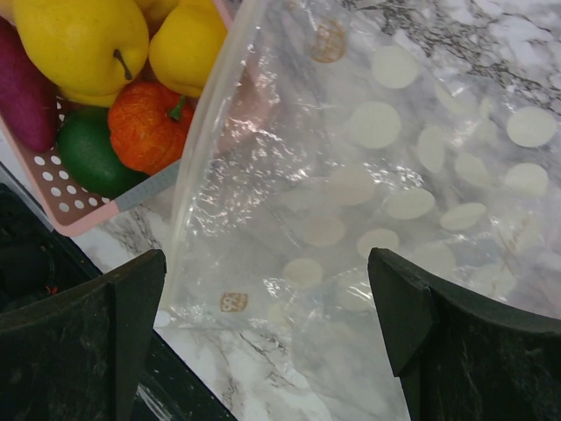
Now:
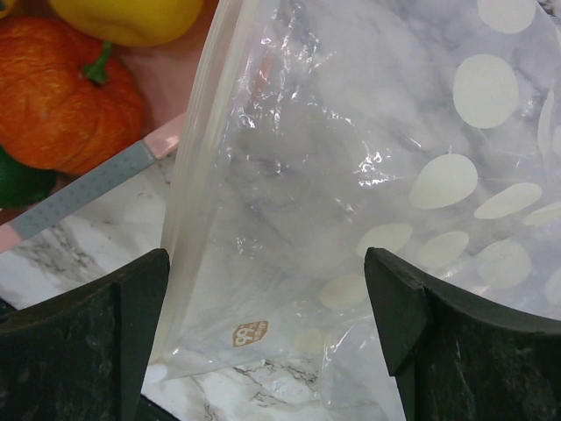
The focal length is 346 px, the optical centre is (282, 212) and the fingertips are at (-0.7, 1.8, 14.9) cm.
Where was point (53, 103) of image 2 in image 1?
[148, 129]
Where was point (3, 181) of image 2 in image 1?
[115, 179]
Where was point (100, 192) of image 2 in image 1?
[161, 187]
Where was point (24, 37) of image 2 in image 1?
[139, 93]
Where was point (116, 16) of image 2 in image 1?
[188, 80]
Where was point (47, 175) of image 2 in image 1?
[138, 175]
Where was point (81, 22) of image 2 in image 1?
[170, 84]
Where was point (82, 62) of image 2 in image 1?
[168, 107]
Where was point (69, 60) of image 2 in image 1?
[161, 106]
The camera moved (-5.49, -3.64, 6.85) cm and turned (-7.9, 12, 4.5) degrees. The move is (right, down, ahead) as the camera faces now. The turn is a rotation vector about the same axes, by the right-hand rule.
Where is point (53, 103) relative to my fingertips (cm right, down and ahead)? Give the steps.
Same point in image 1: (148, 129)
Lens distortion: small
With the camera's turn undone = (148, 129) rotated by (7.9, -12, -4.5) degrees = (37, 79)
Shift in y = 79 - 103 = -24 px
Pixels from centre = 79 - 212 = -133 px
Depth = (focal length * move down - pixels from centre * move ahead) / shift = (346 * (-3.64) - (-133) * 6.85) / (-24) = (-1259.44 - (-911.05)) / (-24) = -348.39 / (-24) = 14.5 cm
Right of the camera = (x - centre x) * depth / focal length = (53 - 282) * 14.5 / 346 = -9.6 cm
Down from the camera = (y - centre y) * depth / focal length = (103 - 212) * 14.5 / 346 = -4.6 cm
Offset = (right, down, depth) - fingertips = (-9.6, -4.6, 14.5) - (-0.7, 1.8, 14.9) = (-8.9, -6.4, -0.4) cm
Is that point where the fingertips would close? no
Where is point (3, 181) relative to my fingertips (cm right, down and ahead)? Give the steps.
Same point in image 1: (115, 179)
Lens distortion: small
With the camera's turn undone = (115, 179) rotated by (7.9, -12, -4.5) degrees = (4, 140)
Shift in y = 140 - 181 = -41 px
Pixels from centre = 140 - 212 = -72 px
Depth = (focal length * move down - pixels from centre * move ahead) / shift = (346 * (-3.64) - (-72) * 6.85) / (-41) = (-1259.44 - (-493.2)) / (-41) = -766.24 / (-41) = 18.7 cm
Right of the camera ≈ -15.3 cm
Down from the camera ≈ -1.7 cm
Offset = (right, down, depth) - fingertips = (-15.3, -1.7, 18.7) - (-0.7, 1.8, 14.9) = (-14.6, -3.5, 3.8) cm
Is that point where the fingertips would close? no
